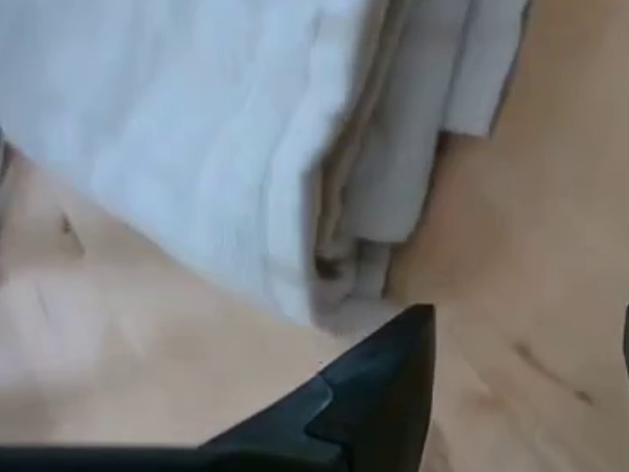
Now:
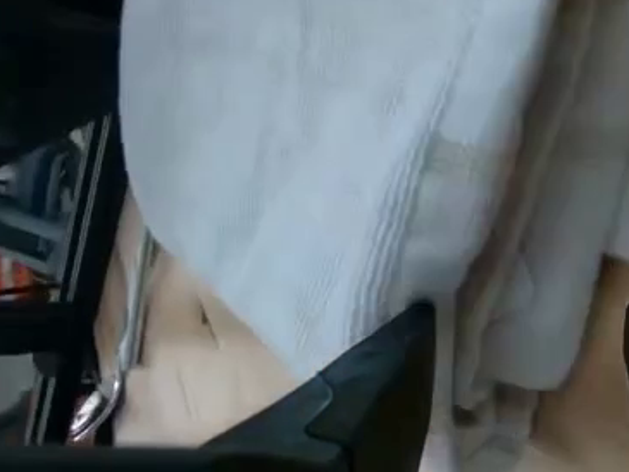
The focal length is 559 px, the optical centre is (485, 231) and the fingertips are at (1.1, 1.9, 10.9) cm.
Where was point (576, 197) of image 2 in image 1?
[418, 76]
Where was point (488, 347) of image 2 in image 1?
[348, 205]
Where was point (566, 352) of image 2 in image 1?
[412, 211]
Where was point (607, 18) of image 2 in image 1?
out of view
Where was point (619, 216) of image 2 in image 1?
[452, 93]
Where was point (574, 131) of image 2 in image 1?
[418, 22]
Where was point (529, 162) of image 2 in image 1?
[386, 43]
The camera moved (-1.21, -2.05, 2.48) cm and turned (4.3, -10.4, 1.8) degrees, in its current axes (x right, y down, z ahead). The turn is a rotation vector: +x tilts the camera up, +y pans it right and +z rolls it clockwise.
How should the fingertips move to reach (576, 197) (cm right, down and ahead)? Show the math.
Match in image 1: (418, 76)
Lens distortion: small
Without the rotation = (418, 76) rotated by (-4.3, 10.4, -1.8) degrees = (516, 122)
Shift in y = 122 - 197 = -75 px
Pixels from centre = 122 - 231 = -109 px
Depth = (focal length * move down - pixels from centre * move ahead) / shift = (559 * (-2.05) - (-109) * 2.48) / (-75) = (-1145.95 - (-270.32)) / (-75) = -875.63 / (-75) = 11.7 cm
Right of the camera = (x - centre x) * depth / focal length = (576 - 485) * 11.7 / 559 = 1.9 cm
Down from the camera = (y - centre y) * depth / focal length = (197 - 231) * 11.7 / 559 = -0.7 cm
From the fingertips = (right, down, depth) - fingertips = (1.9, -0.7, 11.7) - (1.1, 1.9, 10.9) = (0.8, -2.6, 0.8) cm
Between the fingers? no
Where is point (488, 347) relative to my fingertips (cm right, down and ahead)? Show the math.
Match in image 1: (348, 205)
Lens distortion: small
Without the rotation = (348, 205) rotated by (-4.3, 10.4, -1.8) degrees = (452, 250)
Shift in y = 250 - 347 = -97 px
Pixels from centre = 250 - 231 = 19 px
Depth = (focal length * move down - pixels from centre * move ahead) / shift = (559 * (-2.05) - 19 * 2.48) / (-97) = (-1145.95 - 47.12) / (-97) = -1193.07 / (-97) = 12.3 cm
Right of the camera = (x - centre x) * depth / focal length = (488 - 485) * 12.3 / 559 = 0.1 cm
Down from the camera = (y - centre y) * depth / focal length = (347 - 231) * 12.3 / 559 = 2.6 cm
From the fingertips = (right, down, depth) - fingertips = (0.1, 2.6, 12.3) - (1.1, 1.9, 10.9) = (-1.0, 0.7, 1.4) cm
Between the fingers? maybe
